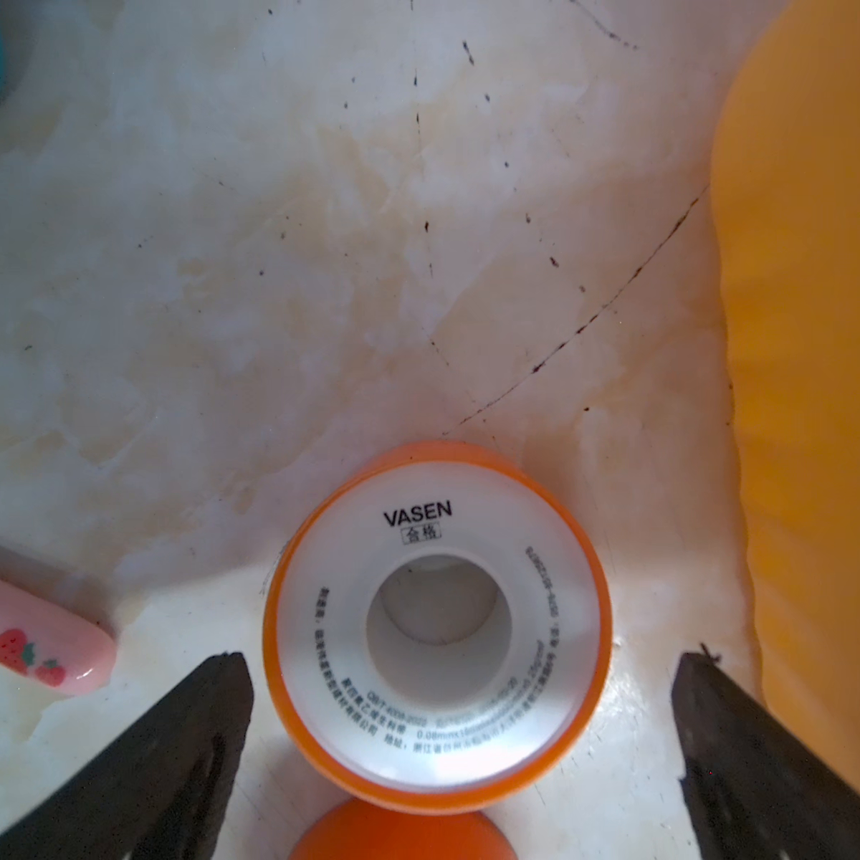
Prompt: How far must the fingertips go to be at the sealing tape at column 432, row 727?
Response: approximately 0.3 in

